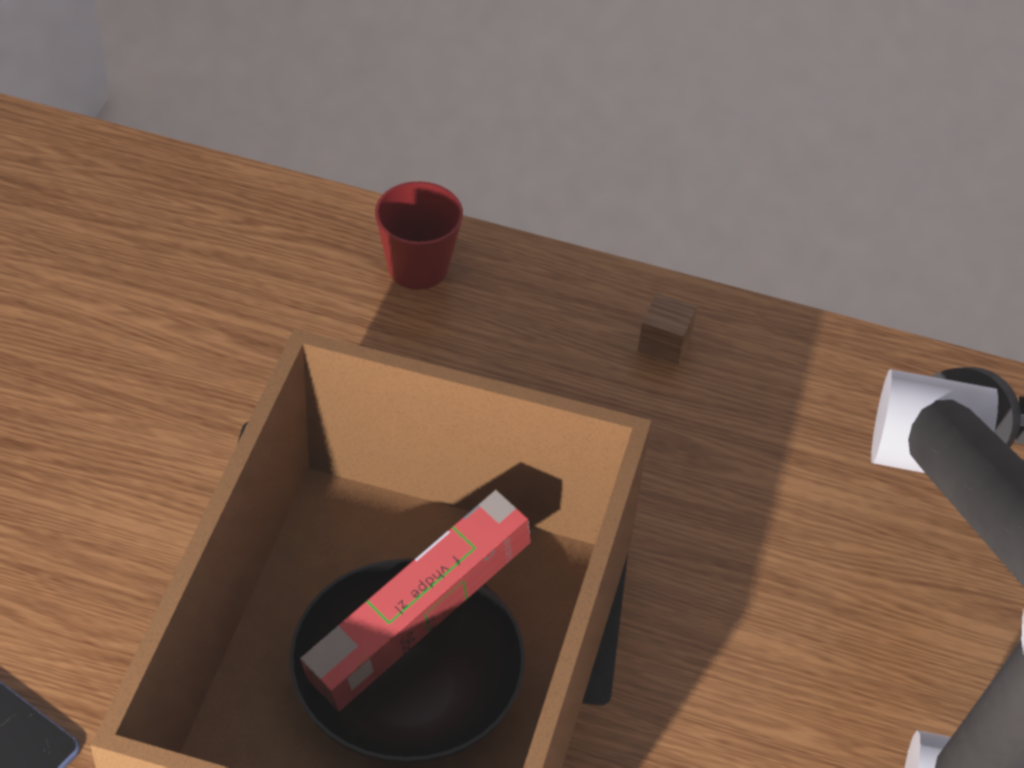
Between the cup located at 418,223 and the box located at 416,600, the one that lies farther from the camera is the cup.
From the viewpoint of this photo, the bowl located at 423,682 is 1.57 m away.
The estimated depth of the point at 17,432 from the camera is 1.71 m.
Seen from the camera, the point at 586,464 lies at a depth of 1.59 m.
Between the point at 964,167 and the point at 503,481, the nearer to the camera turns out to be the point at 503,481.
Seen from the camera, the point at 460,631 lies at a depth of 1.59 m.
